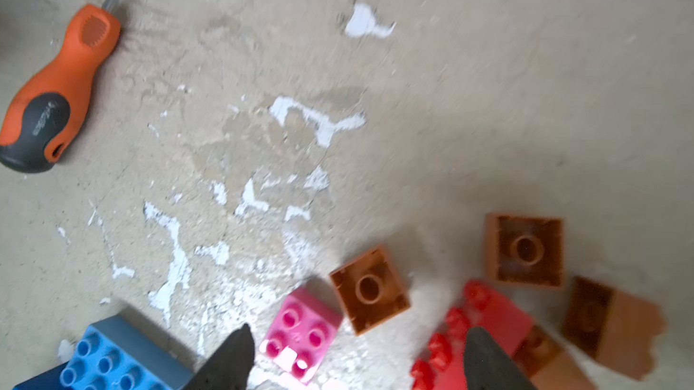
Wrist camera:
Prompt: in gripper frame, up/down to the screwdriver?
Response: 2.9 centimetres up

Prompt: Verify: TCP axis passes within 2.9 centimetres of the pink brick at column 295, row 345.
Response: no

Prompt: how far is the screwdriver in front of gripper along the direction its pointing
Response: 12.7 centimetres

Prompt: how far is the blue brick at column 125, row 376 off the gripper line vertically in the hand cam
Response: 8.6 centimetres down

